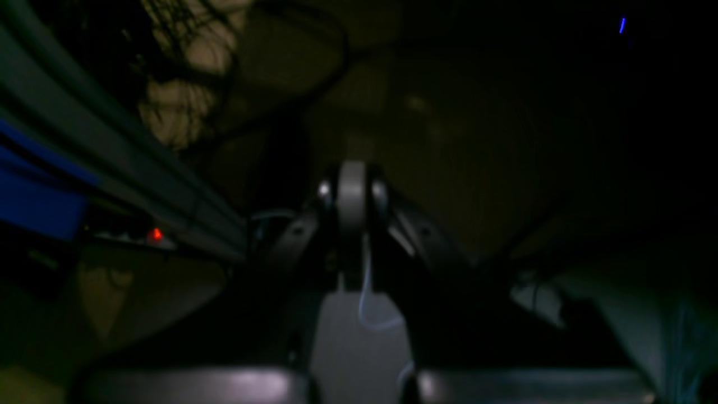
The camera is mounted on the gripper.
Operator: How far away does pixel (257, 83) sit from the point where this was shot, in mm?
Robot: 735 mm
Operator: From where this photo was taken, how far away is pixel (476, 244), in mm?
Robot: 670 mm
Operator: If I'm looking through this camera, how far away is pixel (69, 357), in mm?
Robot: 580 mm
